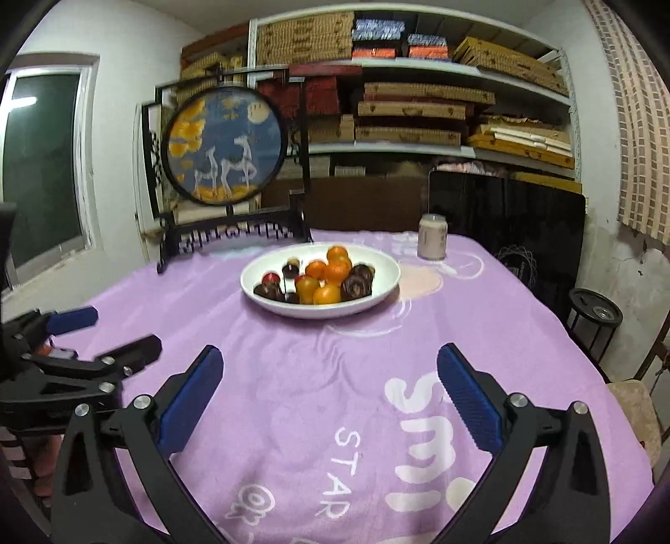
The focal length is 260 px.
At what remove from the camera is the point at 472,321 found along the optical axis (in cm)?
30.5

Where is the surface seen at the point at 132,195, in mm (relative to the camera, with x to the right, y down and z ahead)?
(-1137, -447, 1094)

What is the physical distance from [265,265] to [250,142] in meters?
0.307

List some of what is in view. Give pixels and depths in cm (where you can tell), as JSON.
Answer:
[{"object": "black stool", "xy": [595, 314]}, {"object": "plate", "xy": [318, 314], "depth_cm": 30.9}]

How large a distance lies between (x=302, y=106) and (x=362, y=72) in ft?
2.887

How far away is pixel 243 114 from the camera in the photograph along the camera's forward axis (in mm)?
490

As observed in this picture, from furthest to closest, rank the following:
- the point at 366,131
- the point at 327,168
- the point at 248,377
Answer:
1. the point at 327,168
2. the point at 366,131
3. the point at 248,377

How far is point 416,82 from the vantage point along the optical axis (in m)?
1.141

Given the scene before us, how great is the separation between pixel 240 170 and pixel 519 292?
626mm

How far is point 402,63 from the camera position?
3.029 feet

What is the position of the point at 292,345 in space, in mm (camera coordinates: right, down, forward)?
(-45, 84, 288)

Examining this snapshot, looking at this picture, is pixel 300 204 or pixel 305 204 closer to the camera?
pixel 300 204

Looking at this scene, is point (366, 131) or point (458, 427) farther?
point (366, 131)

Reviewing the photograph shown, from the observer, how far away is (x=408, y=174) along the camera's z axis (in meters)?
1.202

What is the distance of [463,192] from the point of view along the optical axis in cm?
102.6

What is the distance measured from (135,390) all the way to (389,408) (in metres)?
0.267

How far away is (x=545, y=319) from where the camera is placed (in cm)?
27.0

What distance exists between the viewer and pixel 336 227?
130.1 centimetres
